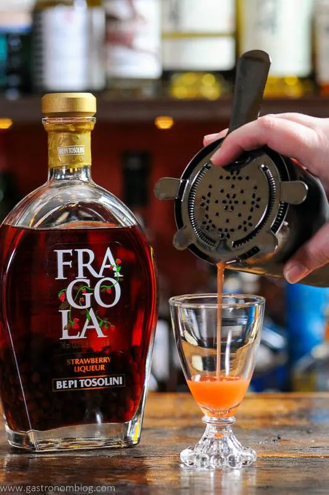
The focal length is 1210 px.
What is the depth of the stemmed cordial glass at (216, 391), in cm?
83.5
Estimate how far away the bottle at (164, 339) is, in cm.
140.0
